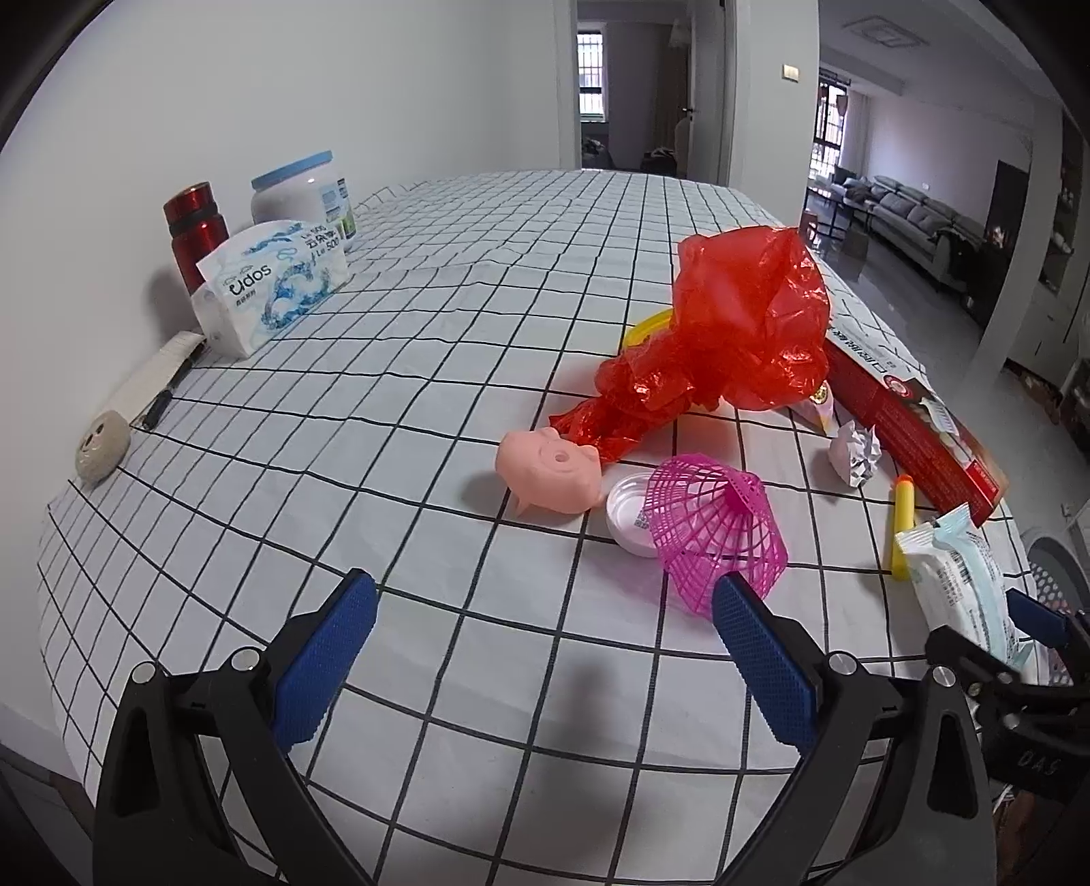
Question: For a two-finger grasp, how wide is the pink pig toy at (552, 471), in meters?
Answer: 0.046 m

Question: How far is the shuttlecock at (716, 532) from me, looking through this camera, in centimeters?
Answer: 17.5 cm

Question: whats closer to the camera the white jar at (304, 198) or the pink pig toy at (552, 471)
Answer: the pink pig toy

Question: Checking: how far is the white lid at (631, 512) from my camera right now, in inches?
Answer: 7.3 in

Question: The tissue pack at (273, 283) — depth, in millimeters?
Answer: 312 mm

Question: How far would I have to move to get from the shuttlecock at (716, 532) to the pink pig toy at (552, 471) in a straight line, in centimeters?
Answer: 7.9 cm

